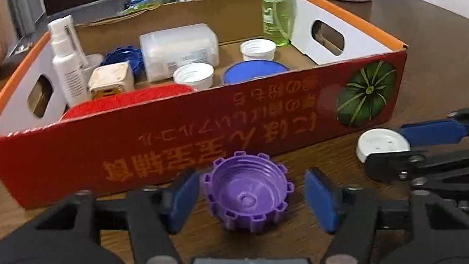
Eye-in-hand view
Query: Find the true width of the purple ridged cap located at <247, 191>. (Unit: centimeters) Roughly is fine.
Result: Best guess: 5 cm.
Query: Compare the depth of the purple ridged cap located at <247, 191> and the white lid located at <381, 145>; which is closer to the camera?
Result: It's the purple ridged cap.
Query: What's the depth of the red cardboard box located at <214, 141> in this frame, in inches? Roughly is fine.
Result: Close to 8 in.
